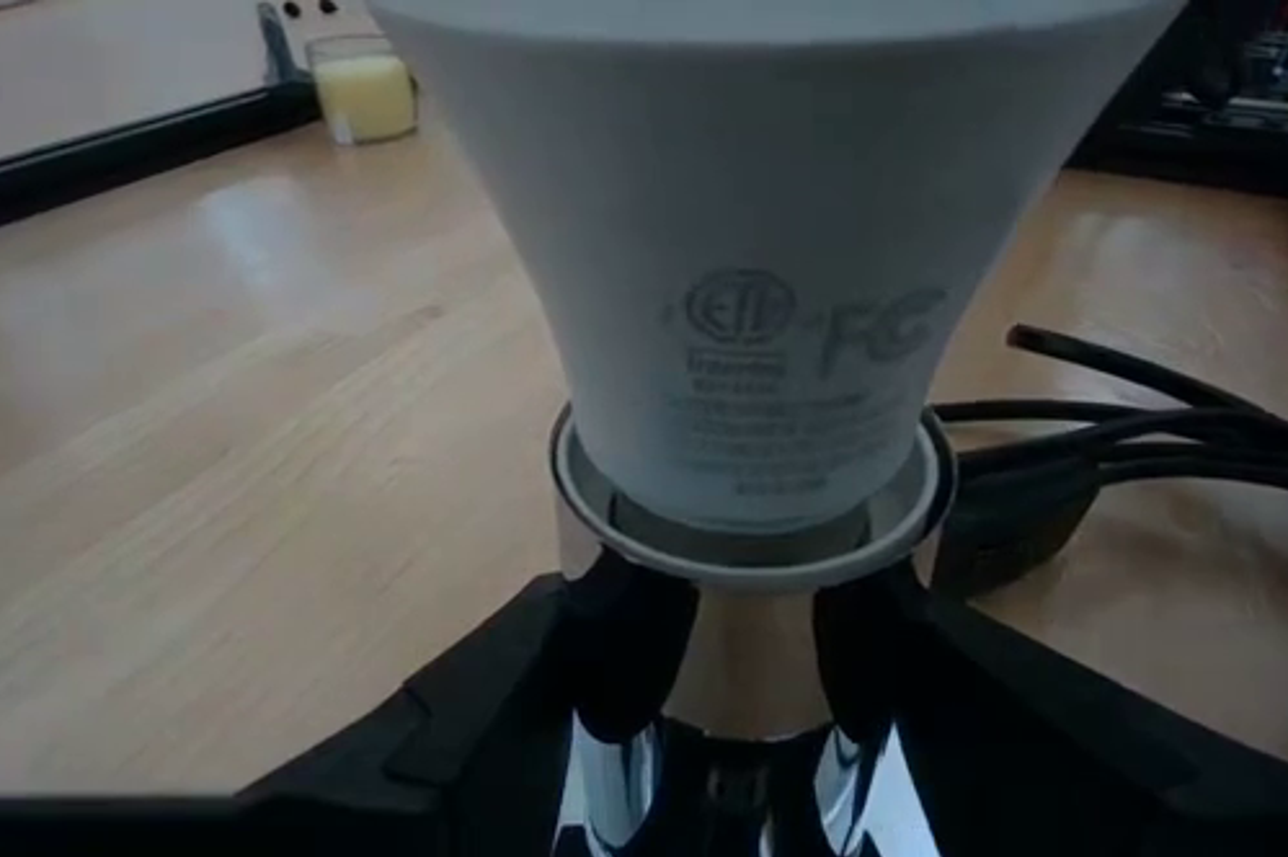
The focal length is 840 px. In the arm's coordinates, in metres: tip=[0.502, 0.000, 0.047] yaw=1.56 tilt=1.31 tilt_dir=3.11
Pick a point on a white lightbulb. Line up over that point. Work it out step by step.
White lightbulb: pixel (775, 233)
Spot straight below the gripper: (698, 826)
Error right in the image ≈ -0.006 m, ignoring height (the point only appears right of the landing spot because of the viewpoint)
Error up in the image ≈ -0.028 m, ignoring height (the point only appears above the landing spot because of the viewpoint)
Image right, in the arm's axes = (cos(yaw), sin(yaw)) = (cos(1.56), sin(1.56)) = (0.011, 1.000)
Image up, in the arm's axes = (-sin(yaw), cos(yaw)) = (-1.000, 0.011)
Move = error right · image right + error up · image up = -0.006 · (0.011, 1.000) + (-0.028) · (-1.000, 0.011) = (0.028, -0.006) m
Target = tip + move = (0.502, 0.000) + (0.028, -0.006) = (0.530, -0.006) m
Distance to move = √(0.028² + (-0.006)²) = 0.029 m
Lined up before moving (within 0.02 m)? 0.029 ≥ 0.02, so no
